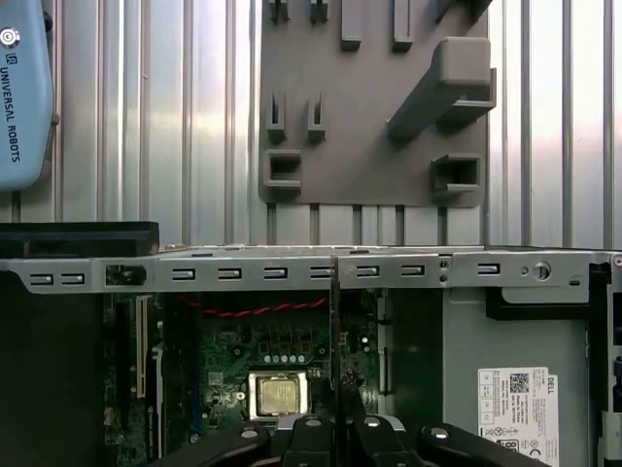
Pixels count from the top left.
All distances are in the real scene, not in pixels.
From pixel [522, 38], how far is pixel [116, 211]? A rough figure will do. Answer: 41 centimeters
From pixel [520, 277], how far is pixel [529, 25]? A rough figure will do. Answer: 30 centimeters
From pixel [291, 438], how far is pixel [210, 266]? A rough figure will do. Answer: 10 centimeters
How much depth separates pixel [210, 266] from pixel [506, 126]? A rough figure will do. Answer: 17 centimeters
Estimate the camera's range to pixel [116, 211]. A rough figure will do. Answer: 35 centimeters
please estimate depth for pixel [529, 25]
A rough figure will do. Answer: 36 centimeters
